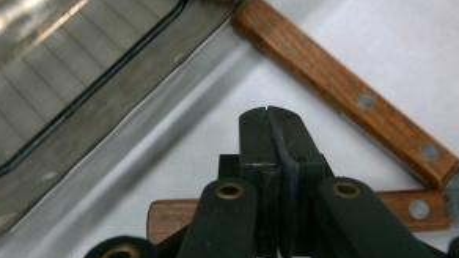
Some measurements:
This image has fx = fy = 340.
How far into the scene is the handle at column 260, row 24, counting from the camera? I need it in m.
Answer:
0.135 m
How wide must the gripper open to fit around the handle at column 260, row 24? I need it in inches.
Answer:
0.5 in
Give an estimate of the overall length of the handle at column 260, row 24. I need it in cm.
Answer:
9.8 cm
